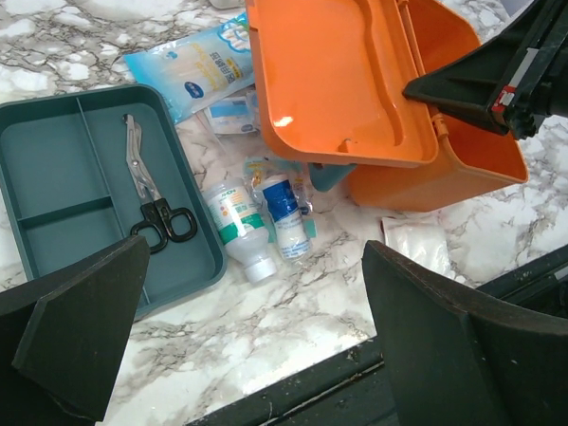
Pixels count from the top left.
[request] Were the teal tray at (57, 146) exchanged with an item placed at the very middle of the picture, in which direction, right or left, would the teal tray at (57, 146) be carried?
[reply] right
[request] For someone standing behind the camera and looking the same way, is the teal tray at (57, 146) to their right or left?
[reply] left
